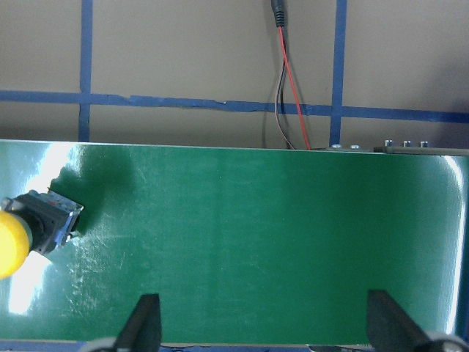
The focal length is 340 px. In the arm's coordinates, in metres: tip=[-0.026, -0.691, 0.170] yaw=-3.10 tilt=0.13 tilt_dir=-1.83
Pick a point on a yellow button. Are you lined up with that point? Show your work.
Yellow button: at (13, 235)
Where the gripper would land: (247, 253)
Error right in the picture ≈ -0.137 m
Error up in the picture ≈ 0.027 m
Picture right, in the arm's axes = (cos(yaw), sin(yaw)) = (cos(-3.10), sin(-3.10)) = (-0.999, -0.042)
Picture up, in the arm's axes = (-sin(yaw), cos(yaw)) = (0.042, -0.999)
Move = error right × picture right + error up × picture up = -0.137 × (-0.999, -0.042) + 0.027 × (0.042, -0.999) = (0.138, -0.021) m
New position = tip + move = (-0.026, -0.691) + (0.138, -0.021) = (0.112, -0.712) m
Distance to move = √(0.138² + (-0.021)²) = 0.140 m
Lined up (within 0.02 m)? 0.140 ≥ 0.02, so no
